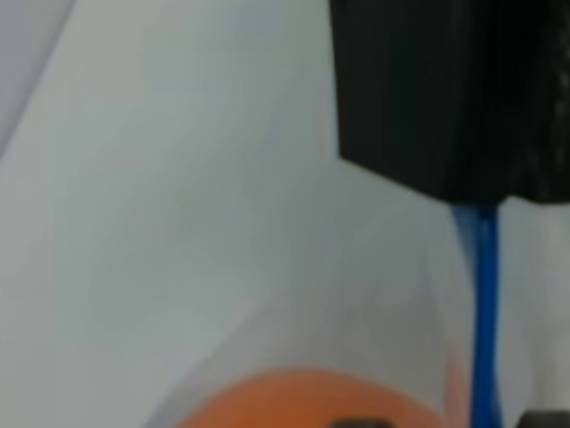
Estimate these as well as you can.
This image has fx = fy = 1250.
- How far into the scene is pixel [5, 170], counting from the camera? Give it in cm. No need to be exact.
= 60
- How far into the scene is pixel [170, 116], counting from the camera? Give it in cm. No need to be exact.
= 51
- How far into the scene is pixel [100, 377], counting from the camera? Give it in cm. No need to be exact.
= 47
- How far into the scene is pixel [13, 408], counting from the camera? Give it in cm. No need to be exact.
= 51
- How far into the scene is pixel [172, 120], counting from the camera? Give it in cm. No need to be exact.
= 51
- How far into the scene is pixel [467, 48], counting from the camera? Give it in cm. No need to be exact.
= 14
